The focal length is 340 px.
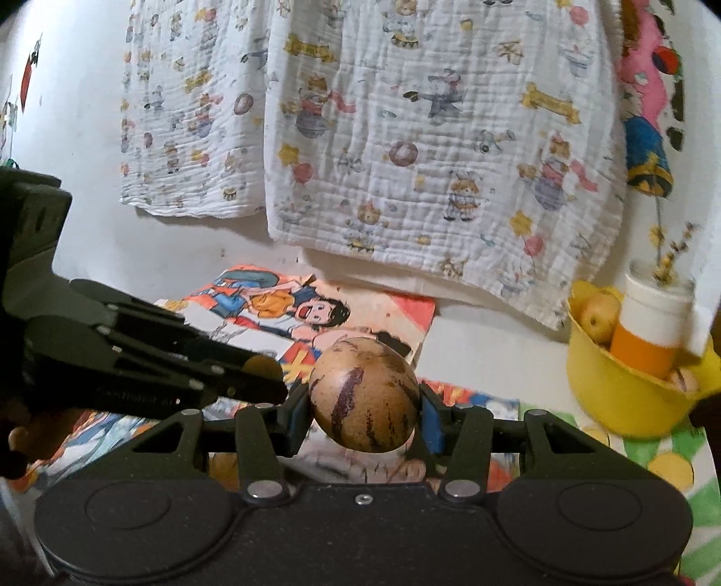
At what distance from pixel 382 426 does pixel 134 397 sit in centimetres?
9.8

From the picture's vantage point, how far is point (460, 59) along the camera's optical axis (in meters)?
0.299

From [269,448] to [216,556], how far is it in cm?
3.8

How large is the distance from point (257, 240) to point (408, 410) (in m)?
0.512

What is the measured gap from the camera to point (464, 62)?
11.78 inches

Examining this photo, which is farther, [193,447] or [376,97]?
[376,97]

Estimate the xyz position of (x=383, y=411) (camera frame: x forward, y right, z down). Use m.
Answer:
(0.117, 0.006, 0.036)

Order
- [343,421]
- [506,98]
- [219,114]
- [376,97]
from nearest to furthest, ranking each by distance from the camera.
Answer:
1. [343,421]
2. [506,98]
3. [376,97]
4. [219,114]

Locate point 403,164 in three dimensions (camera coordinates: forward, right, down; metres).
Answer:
(0.386, 0.047, -0.181)

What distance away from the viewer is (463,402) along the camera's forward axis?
1.059ft

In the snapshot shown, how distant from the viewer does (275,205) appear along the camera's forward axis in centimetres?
42.4

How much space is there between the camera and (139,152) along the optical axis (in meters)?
0.569

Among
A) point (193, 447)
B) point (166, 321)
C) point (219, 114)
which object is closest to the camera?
point (193, 447)

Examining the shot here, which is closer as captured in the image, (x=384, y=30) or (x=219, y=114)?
(x=384, y=30)

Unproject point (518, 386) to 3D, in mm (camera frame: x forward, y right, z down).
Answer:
(343, 172, 85)

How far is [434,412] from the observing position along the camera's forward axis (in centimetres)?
10.9

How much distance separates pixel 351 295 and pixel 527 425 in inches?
17.29

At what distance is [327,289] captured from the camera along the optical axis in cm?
52.8

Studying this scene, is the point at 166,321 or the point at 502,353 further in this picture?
the point at 502,353

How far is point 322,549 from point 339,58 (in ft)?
1.557

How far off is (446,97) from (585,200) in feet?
0.653

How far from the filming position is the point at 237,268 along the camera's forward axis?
583mm

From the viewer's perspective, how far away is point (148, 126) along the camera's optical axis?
1.731ft
